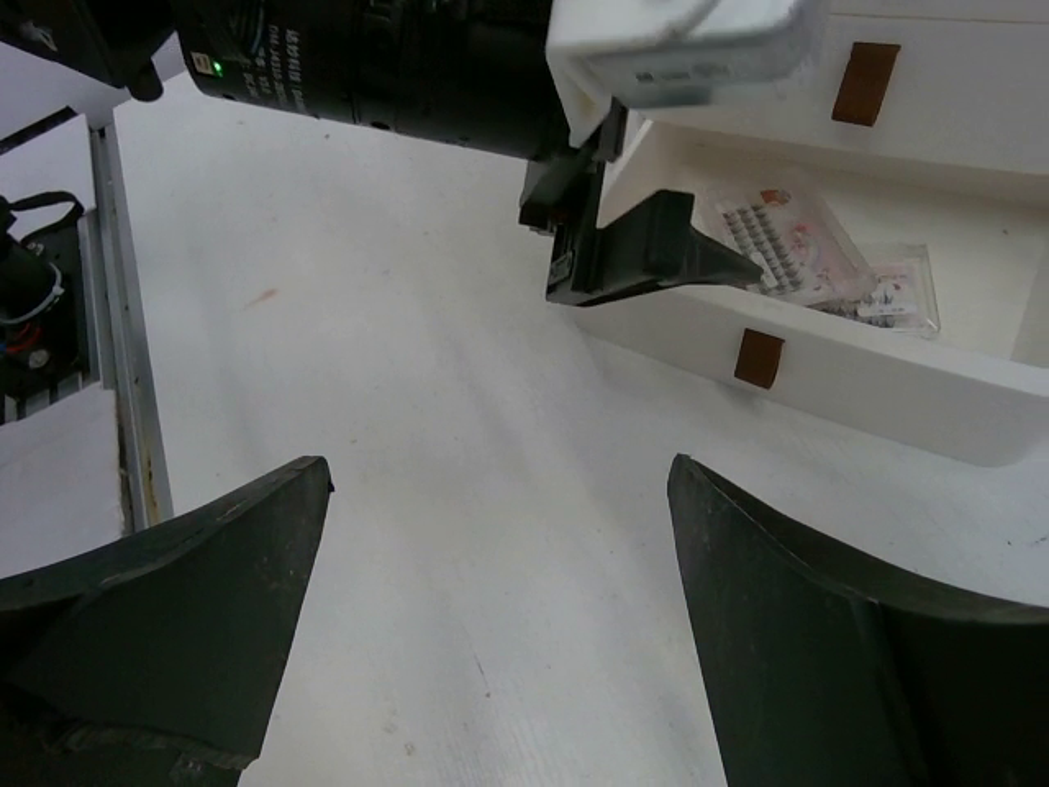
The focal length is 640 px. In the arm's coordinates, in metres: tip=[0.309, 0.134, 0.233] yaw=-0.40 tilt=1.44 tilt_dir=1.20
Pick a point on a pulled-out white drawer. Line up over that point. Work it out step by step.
Pulled-out white drawer: pixel (962, 394)
Going straight down, the gripper lands at: (599, 650)
Gap right in the picture ≈ 0.178 m
Gap up in the picture ≈ 0.092 m
Picture right, in the arm's axes = (cos(yaw), sin(yaw)) = (cos(-0.40), sin(-0.40)) = (0.921, -0.389)
Picture up, in the arm's axes = (-sin(yaw), cos(yaw)) = (0.389, 0.921)
Move = gap right × picture right + gap up × picture up = 0.178 × (0.921, -0.389) + 0.092 × (0.389, 0.921) = (0.200, 0.015) m
Target = tip + move = (0.309, 0.134) + (0.200, 0.015) = (0.509, 0.149) m
Length of the move = √(0.200² + 0.015²) = 0.201 m
Already lined up (within 0.02 m)? 0.201 ≥ 0.02, so no
